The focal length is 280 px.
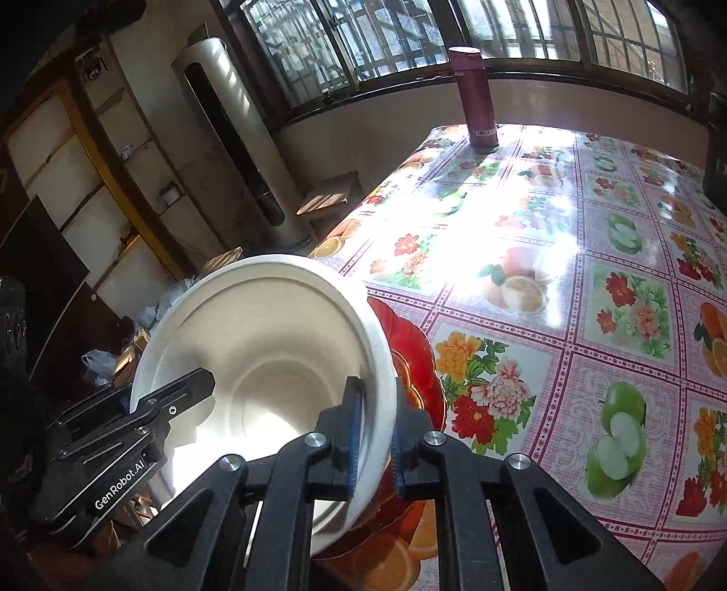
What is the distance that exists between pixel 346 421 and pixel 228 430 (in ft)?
0.37

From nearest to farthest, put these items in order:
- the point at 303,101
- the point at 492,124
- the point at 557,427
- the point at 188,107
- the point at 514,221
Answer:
the point at 557,427 → the point at 514,221 → the point at 492,124 → the point at 188,107 → the point at 303,101

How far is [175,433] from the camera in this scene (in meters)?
0.12

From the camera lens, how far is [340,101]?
1.28 meters

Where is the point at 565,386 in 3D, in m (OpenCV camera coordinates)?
(0.141, 0.053, 0.163)

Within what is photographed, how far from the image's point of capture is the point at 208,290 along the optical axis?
0.15 m

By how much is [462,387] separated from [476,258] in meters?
0.14

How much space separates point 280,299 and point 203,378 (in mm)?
68

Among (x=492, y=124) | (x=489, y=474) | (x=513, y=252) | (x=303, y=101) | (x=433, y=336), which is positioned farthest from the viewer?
(x=303, y=101)

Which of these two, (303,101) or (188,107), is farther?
(303,101)

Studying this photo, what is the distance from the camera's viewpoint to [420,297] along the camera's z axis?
0.870 feet

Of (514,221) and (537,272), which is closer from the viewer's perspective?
(537,272)

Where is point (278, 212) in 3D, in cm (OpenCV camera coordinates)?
(-63.5, -69.6, 177.1)

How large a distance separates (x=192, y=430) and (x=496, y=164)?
1.763ft

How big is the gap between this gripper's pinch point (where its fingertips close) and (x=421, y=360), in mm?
51

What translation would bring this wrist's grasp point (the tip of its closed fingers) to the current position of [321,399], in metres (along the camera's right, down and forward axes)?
(-0.030, 0.013, 0.025)

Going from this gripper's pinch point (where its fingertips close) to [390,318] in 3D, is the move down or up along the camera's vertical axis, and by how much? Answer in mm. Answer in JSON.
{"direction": "up", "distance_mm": 33}

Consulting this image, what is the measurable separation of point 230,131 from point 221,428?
1.82 meters

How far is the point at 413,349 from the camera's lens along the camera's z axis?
175 mm

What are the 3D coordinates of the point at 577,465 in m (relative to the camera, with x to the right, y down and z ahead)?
(0.133, 0.098, 0.123)

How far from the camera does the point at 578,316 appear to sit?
191mm

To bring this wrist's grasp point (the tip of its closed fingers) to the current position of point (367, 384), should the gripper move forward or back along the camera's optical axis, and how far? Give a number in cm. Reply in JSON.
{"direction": "back", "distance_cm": 2.8}

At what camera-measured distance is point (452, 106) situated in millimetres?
1019

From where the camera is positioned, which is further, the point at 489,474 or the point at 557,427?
the point at 557,427

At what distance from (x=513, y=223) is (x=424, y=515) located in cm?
31.0

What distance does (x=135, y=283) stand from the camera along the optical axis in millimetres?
1377

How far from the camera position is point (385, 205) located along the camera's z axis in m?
0.39
